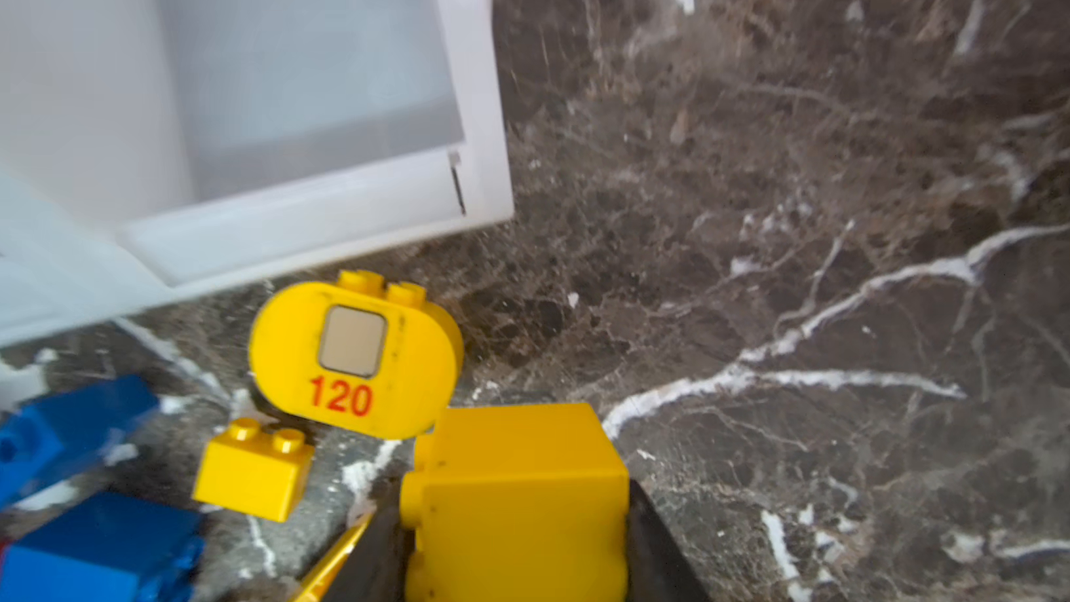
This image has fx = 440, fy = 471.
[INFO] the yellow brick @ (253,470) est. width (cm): 3.4
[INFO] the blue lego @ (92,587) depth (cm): 13.2
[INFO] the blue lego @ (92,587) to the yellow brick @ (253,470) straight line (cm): 4.9
